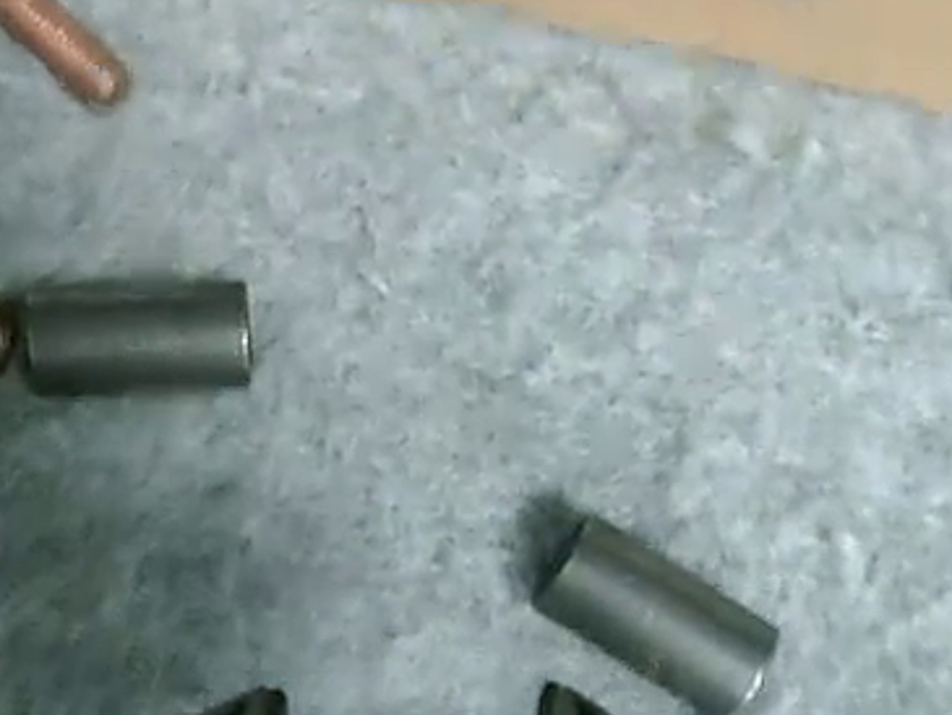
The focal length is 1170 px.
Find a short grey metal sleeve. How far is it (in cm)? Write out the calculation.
Pixel: (627, 596)
Opposite edges: (559, 556), (762, 684)
Size in pixels = √((762 − 559)² + (684 − 556)²) = 240 px
Actual size ≈ 3.5 cm
Depth = focal length × actual size / size in pixels = 1170 × 3.5 / 240 = 17.1 cm
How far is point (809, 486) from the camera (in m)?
0.199
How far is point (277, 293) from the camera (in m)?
0.201
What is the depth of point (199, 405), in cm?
19.4
